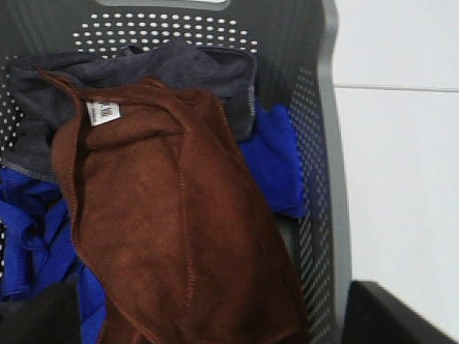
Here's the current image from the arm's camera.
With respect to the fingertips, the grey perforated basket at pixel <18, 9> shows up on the left side of the frame.
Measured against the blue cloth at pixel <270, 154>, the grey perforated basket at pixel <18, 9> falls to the left in the image.
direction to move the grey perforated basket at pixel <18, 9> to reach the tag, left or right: right
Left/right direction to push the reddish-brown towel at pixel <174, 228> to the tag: left.
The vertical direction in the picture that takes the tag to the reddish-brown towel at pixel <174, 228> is down.
